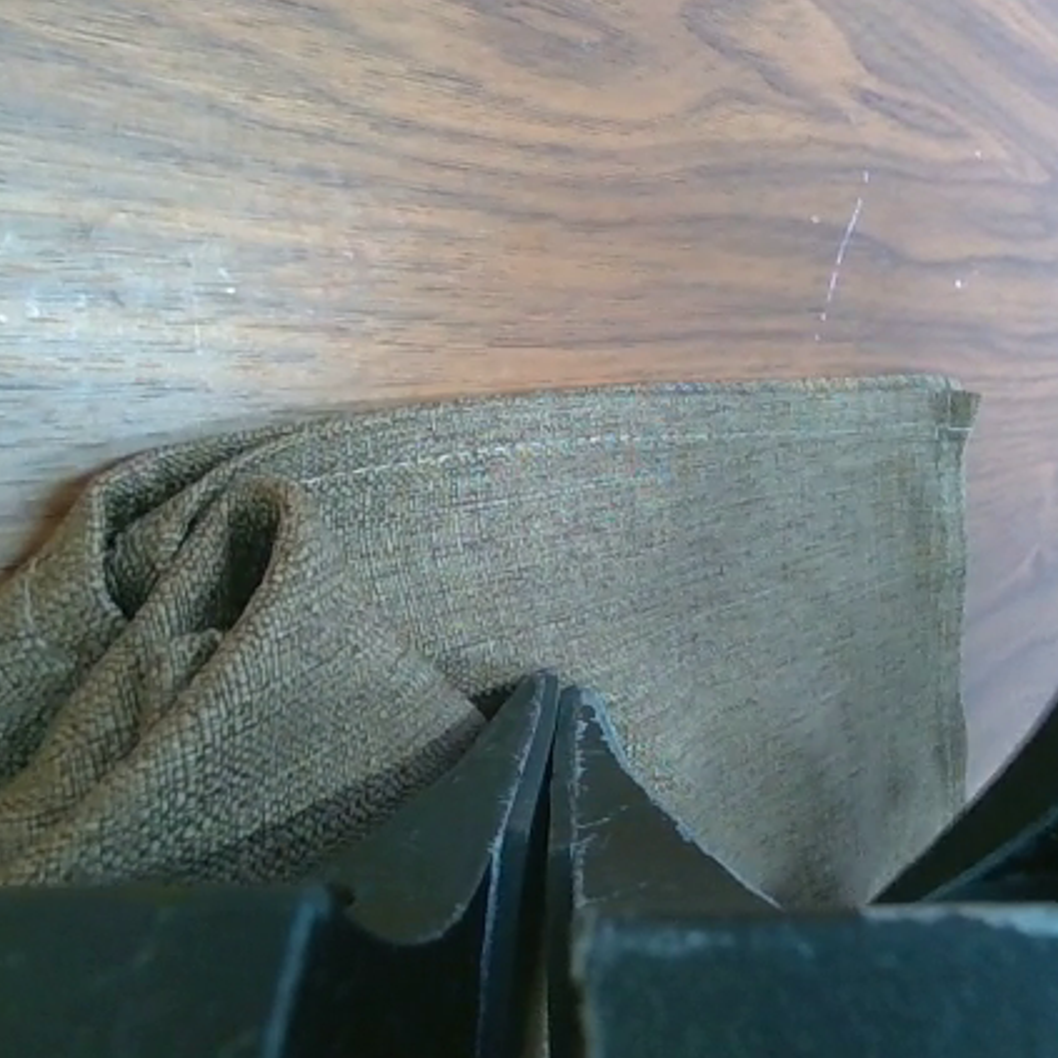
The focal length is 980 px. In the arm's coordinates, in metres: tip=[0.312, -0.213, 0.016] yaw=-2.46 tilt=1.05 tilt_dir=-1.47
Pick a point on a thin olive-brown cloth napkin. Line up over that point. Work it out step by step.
Thin olive-brown cloth napkin: at (671, 546)
Spot straight below the gripper: (520, 703)
Error right in the picture ≈ 0.035 m
Error up in the picture ≈ 0.024 m
Picture right, in the arm's axes = (cos(yaw), sin(yaw)) = (cos(-2.46), sin(-2.46)) = (-0.777, -0.630)
Picture up, in the arm's axes = (-sin(yaw), cos(yaw)) = (0.630, -0.777)
Move = error right × picture right + error up × picture up = 0.035 × (-0.777, -0.630) + 0.024 × (0.630, -0.777) = (-0.012, -0.041) m
Target = tip + move = (0.312, -0.213) + (-0.012, -0.041) = (0.300, -0.254) m
Distance to move = √((-0.012)² + (-0.041)²) = 0.043 m
Lined up before the move (within 0.02 m)? 0.043 ≥ 0.02, so no
